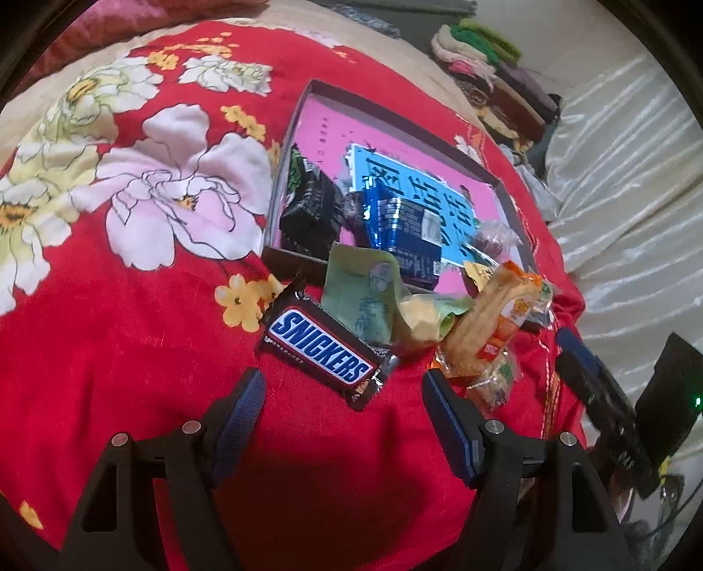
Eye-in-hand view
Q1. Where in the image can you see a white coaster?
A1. Not in the image

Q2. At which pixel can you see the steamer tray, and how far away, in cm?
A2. Can't see any steamer tray

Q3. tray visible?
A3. Yes

